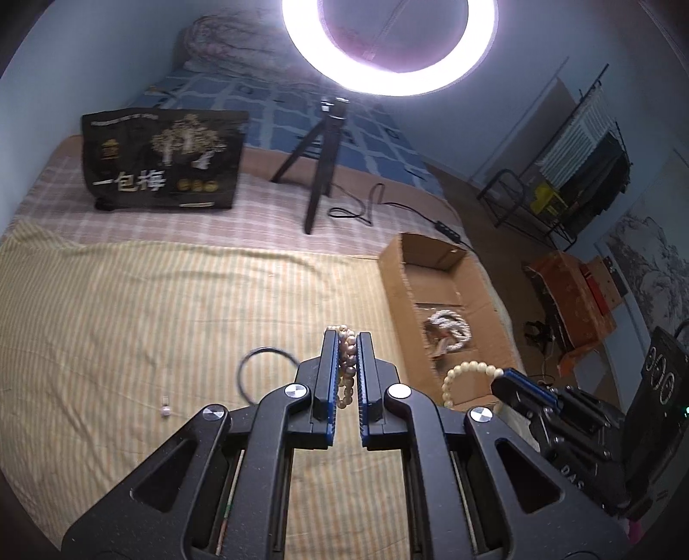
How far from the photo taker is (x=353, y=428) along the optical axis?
25.6 cm

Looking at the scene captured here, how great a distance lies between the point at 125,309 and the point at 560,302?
1950mm

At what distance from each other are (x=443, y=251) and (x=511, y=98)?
191.2 centimetres

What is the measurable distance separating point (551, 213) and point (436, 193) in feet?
6.279

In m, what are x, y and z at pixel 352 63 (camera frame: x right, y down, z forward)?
(0.009, -0.247, 0.242)

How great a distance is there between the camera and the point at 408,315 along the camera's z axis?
31.8 cm

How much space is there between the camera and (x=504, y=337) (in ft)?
1.170

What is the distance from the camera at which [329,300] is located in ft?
1.121

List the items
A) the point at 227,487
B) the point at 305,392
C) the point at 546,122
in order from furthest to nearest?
1. the point at 546,122
2. the point at 305,392
3. the point at 227,487

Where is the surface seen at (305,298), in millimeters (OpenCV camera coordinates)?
(-48, 31, 330)

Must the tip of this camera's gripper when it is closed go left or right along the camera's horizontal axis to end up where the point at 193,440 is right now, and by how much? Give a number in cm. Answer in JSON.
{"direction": "left", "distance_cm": 4.3}

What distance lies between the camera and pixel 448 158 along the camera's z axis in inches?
72.74

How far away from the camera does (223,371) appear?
0.238 meters

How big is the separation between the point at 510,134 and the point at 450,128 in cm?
59.0

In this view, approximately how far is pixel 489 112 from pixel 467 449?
7.102 ft

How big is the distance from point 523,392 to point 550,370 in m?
1.433

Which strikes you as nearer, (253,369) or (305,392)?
(305,392)

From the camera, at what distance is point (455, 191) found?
1.780 meters

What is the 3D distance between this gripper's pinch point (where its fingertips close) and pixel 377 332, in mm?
222

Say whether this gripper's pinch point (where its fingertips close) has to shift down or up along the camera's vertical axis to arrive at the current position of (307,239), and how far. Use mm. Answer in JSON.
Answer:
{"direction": "up", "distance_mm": 86}

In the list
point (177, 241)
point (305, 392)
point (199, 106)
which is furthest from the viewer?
point (199, 106)

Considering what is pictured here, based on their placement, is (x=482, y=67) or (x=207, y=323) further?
(x=482, y=67)

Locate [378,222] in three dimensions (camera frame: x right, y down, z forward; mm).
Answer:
(63, -96, 494)

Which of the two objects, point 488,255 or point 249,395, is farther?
point 488,255

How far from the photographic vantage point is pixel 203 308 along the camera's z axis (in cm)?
26.5

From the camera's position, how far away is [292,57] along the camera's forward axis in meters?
0.748

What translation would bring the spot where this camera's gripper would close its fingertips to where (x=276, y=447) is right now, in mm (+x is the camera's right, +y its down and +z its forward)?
(-18, 11, -73)
